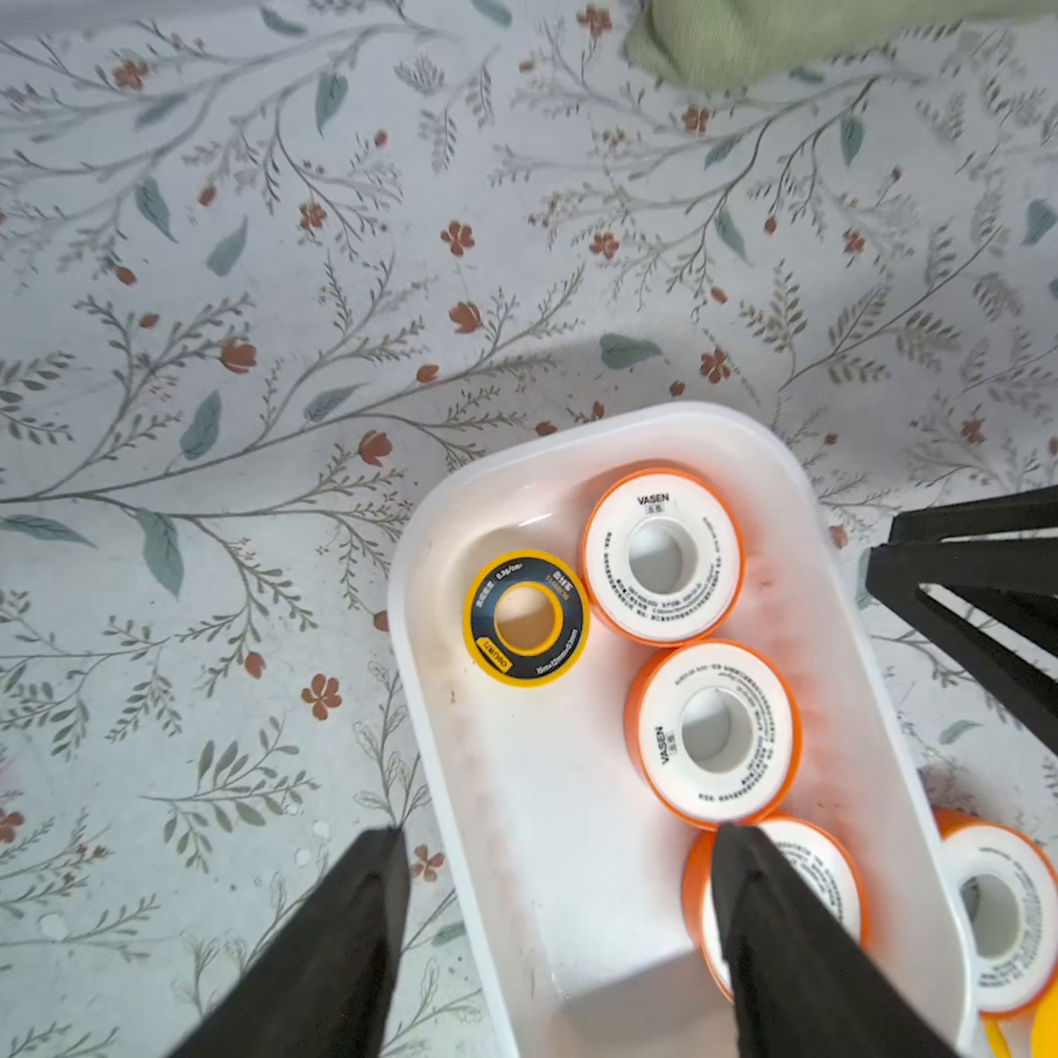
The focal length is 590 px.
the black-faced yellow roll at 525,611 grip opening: 5.1 centimeters.
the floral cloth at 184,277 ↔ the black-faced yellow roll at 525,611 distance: 21.0 centimeters.
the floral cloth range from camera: 27.0 centimeters.
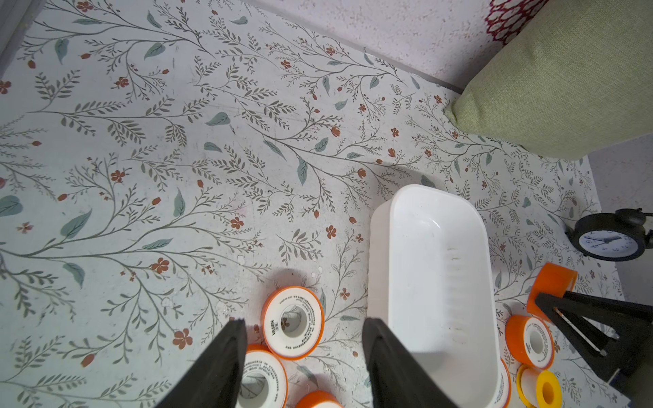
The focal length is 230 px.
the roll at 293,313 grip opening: 7.0 centimeters.
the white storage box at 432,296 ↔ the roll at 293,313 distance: 21.0 centimeters.
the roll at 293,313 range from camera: 26.7 centimeters.
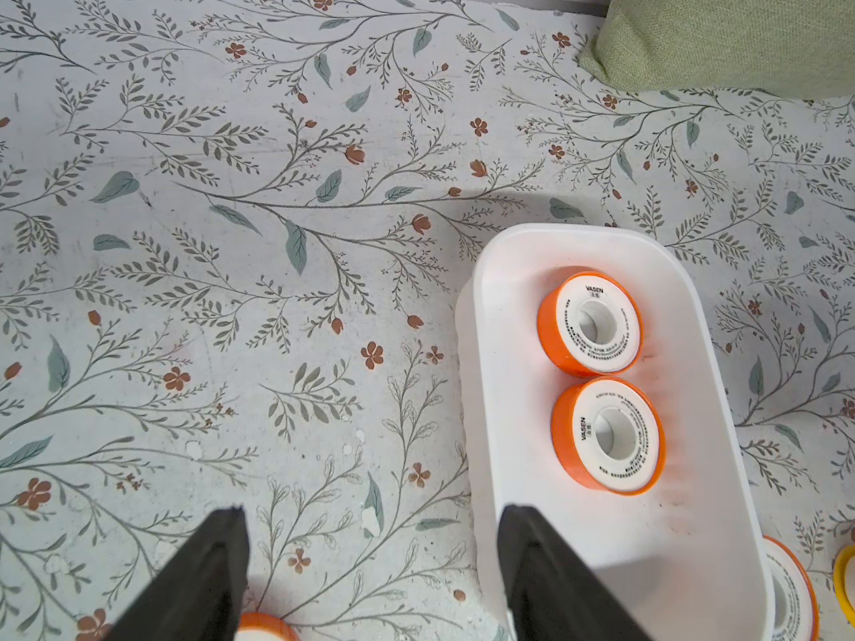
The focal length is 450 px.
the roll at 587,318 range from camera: 32.4 centimeters.
